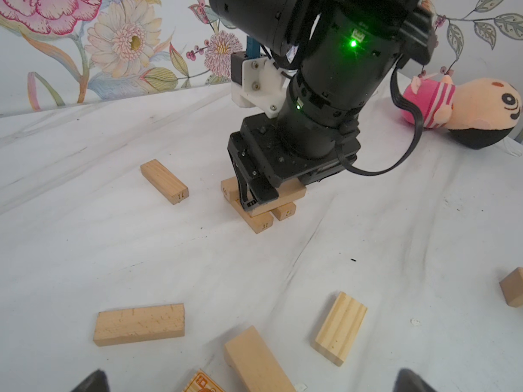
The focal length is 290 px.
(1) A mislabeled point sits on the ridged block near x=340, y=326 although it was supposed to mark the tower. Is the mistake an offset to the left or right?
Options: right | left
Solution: right
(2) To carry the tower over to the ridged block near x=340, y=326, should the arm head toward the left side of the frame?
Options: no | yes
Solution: no
